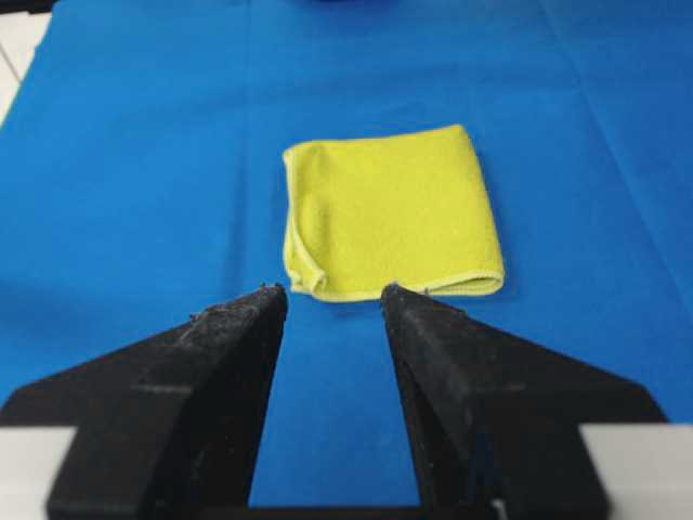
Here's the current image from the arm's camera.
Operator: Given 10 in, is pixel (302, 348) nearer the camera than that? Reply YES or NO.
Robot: NO
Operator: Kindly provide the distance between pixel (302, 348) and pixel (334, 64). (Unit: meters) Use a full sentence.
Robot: The distance separating pixel (302, 348) and pixel (334, 64) is roughly 0.329 m.
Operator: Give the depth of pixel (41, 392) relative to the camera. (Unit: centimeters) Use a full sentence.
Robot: The distance from the camera to pixel (41, 392) is 8.6 cm.
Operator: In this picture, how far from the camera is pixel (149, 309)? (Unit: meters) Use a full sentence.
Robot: In this image, the depth of pixel (149, 309) is roughly 0.466 m.
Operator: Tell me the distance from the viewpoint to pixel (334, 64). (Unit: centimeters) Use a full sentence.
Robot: Pixel (334, 64) has a depth from the camera of 65.8 cm.
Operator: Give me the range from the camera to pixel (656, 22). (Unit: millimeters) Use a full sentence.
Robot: Pixel (656, 22) appears at a camera distance of 661 mm.
